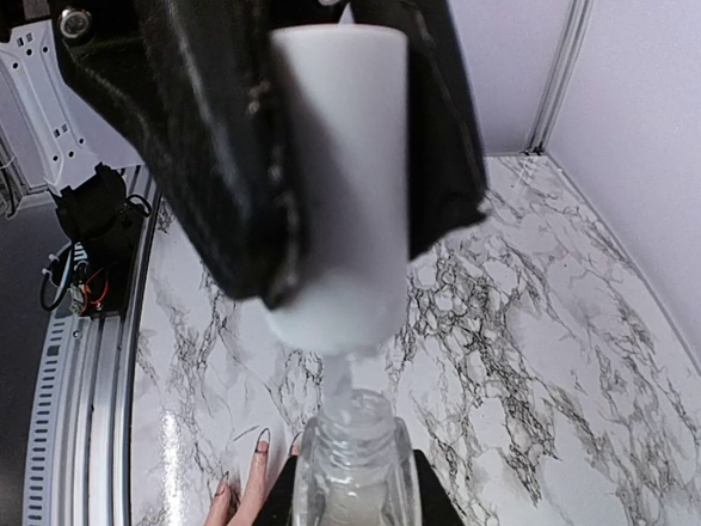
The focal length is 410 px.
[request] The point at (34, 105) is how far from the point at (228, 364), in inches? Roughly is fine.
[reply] 13 inches
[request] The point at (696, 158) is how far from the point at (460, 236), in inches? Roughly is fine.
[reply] 15 inches
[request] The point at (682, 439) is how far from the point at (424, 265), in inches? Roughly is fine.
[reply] 16 inches
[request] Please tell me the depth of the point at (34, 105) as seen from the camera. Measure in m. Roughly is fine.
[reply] 0.30 metres
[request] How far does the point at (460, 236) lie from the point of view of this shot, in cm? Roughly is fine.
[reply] 56 centimetres
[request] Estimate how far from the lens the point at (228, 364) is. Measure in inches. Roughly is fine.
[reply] 16 inches
